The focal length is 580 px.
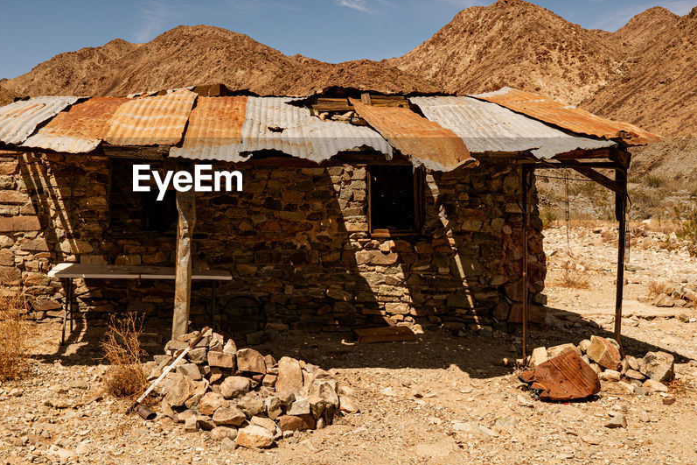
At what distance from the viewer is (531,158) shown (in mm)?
7084

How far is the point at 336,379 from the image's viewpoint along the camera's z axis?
22.5 ft

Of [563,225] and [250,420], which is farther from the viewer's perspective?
[563,225]

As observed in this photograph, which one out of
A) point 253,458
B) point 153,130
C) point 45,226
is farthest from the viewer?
point 45,226

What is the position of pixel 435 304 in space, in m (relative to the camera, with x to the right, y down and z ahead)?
(1.21, 1.01, 8.74)

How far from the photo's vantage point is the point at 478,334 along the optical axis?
8.79 metres

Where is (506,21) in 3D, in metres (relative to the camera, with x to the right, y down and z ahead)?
(14.44, -19.56, 54.00)

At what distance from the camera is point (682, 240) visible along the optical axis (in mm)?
16323

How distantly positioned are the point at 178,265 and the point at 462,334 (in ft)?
14.0

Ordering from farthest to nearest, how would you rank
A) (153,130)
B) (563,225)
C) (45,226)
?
(563,225), (45,226), (153,130)

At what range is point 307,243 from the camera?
835 cm

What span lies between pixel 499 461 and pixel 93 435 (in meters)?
3.63

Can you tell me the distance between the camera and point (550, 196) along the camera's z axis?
24953mm

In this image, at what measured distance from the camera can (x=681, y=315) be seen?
1009 centimetres

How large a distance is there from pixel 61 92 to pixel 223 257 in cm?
5619

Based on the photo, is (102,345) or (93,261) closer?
(102,345)

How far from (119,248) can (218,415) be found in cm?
351

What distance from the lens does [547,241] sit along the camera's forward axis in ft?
56.0

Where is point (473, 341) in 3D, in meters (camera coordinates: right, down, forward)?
(1.70, 1.49, 8.57)

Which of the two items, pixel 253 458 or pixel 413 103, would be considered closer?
pixel 253 458

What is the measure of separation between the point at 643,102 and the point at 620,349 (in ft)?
131

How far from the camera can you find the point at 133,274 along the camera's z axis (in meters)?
7.29

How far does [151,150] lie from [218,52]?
48.3 m
